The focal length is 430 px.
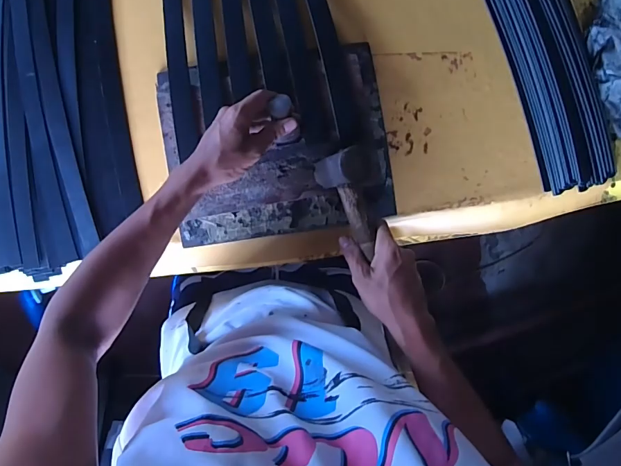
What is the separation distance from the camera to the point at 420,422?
0.296 m

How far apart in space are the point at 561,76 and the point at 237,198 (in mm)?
531

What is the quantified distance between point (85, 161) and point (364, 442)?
1.642 ft

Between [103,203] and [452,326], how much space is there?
1.248m

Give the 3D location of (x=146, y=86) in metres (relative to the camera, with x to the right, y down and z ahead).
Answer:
(-0.228, -0.203, 0.538)

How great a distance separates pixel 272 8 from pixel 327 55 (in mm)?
104

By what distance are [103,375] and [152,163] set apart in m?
0.846

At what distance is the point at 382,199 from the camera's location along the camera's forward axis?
1.911 ft

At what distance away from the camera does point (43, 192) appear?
1.718 ft

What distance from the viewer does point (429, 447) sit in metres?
0.264

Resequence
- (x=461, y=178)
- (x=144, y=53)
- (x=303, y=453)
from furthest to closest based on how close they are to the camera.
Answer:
1. (x=461, y=178)
2. (x=144, y=53)
3. (x=303, y=453)

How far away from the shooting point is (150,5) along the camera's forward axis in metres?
0.520

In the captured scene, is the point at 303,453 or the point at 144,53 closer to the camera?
the point at 303,453

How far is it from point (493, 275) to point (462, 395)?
46.14 inches

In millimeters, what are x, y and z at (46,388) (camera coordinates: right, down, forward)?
(-201, 126, 270)

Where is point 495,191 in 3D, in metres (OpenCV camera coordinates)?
(0.283, -0.059, 0.607)

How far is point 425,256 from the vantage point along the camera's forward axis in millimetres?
1352

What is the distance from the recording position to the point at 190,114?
52.6 centimetres

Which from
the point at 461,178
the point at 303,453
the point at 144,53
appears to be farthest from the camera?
the point at 461,178

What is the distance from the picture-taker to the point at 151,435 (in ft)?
0.831

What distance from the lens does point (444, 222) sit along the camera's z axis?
61.6cm

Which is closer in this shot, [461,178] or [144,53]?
[144,53]
